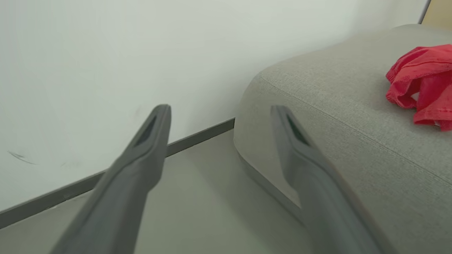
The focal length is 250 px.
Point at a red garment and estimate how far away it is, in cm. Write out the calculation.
Location: (443, 72)
Edges: (440, 45), (447, 130)
Size in the image = sqrt((447 - 440)^2 + (130 - 45)^2) = 85 px
Actual size ≈ 14.1 cm
Depth = focal length * actual size / size in the image = 250 * 14.1 / 85 = 41.5 cm
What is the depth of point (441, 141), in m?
0.382
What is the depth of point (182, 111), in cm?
78.1
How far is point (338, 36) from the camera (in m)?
1.131
